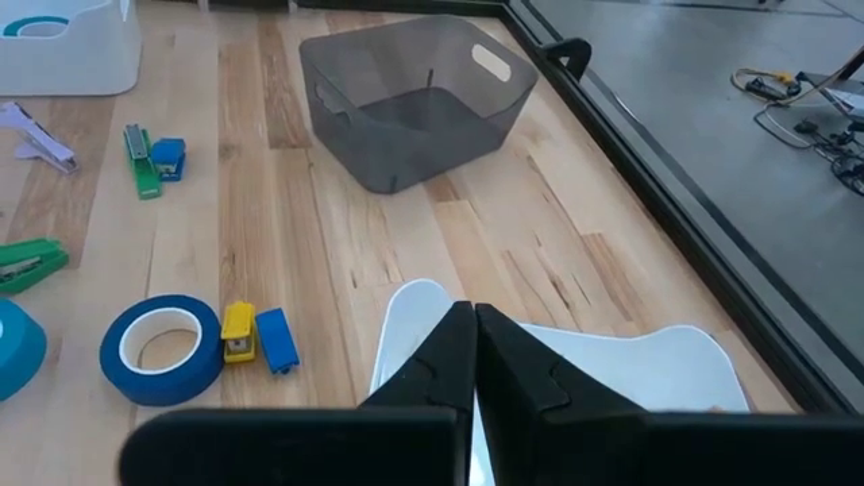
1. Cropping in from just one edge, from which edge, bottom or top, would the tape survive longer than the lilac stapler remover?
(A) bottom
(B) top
B
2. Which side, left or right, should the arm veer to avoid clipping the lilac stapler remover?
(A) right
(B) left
A
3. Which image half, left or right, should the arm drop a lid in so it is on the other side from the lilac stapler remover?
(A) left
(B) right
B
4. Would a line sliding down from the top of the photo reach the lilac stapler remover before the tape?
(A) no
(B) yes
B
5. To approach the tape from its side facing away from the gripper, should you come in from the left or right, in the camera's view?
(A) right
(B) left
B
